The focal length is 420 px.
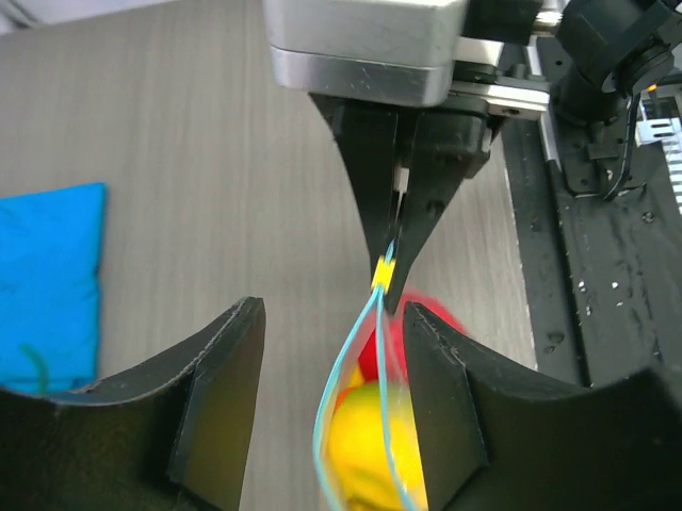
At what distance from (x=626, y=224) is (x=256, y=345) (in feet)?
1.32

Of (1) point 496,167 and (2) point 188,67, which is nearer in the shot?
(1) point 496,167

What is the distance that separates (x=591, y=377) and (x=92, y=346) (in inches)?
19.63

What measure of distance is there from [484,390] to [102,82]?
25.86 inches

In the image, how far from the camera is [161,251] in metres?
0.48

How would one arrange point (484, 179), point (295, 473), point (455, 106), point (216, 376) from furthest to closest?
point (484, 179) → point (295, 473) → point (455, 106) → point (216, 376)

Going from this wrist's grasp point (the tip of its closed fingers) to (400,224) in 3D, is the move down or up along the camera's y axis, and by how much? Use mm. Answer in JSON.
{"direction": "up", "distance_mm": 33}

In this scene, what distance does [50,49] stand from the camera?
0.60 meters

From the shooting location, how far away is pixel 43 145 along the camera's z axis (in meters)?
0.55

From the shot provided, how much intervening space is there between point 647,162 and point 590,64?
13.8 cm

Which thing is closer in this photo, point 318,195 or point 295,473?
point 295,473

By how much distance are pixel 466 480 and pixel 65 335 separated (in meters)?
0.49

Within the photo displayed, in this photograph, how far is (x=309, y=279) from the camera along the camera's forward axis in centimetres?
43.8

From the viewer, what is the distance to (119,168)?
0.52 metres

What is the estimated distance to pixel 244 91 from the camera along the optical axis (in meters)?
0.52

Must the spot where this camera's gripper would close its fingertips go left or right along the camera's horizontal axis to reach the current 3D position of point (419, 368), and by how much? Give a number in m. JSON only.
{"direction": "right", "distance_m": 0.025}

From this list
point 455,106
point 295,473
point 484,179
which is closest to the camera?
point 455,106

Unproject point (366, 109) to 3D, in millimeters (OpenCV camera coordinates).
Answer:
(8, -50, 141)

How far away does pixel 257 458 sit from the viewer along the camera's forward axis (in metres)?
0.40

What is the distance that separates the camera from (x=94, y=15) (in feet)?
1.97

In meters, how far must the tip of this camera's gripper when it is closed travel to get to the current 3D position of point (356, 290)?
0.28

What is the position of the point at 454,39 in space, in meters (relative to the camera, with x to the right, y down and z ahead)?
(0.024, -0.046, 0.087)

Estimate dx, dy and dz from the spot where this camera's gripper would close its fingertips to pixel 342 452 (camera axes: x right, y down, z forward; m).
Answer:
(0.004, 0.094, 0.089)

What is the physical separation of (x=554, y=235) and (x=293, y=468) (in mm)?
338

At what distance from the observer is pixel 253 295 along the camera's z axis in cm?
44.4

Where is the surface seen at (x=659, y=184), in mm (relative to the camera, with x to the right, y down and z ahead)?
(306, -71, 399)

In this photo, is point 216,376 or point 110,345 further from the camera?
point 110,345
